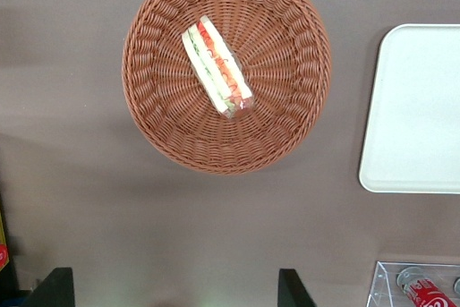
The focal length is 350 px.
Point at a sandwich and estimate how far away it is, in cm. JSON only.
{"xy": [217, 67], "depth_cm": 44.3}
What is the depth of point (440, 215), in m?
0.60
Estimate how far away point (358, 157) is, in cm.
57.6
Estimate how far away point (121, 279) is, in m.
0.68
